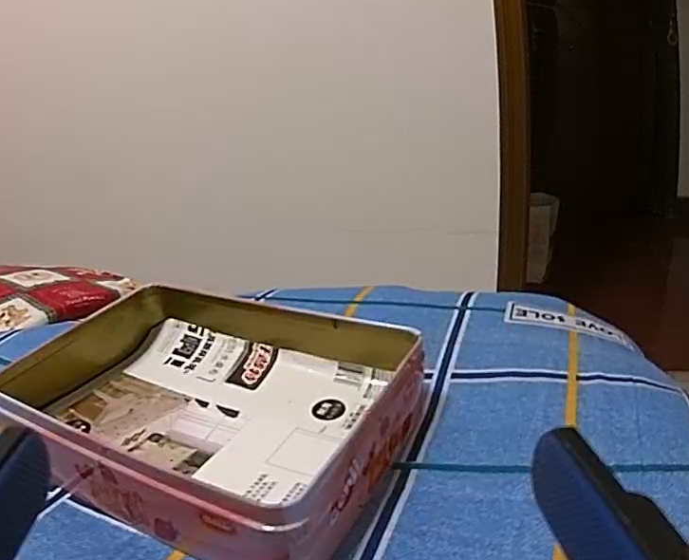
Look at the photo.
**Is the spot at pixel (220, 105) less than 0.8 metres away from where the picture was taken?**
no

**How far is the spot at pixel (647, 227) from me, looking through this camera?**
2.61 metres

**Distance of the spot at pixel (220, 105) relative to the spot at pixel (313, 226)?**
0.37 metres

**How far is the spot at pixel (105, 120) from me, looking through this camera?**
1.42 metres

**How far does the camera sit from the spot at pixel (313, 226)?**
1.42 metres

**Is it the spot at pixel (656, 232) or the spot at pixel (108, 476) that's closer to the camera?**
the spot at pixel (108, 476)

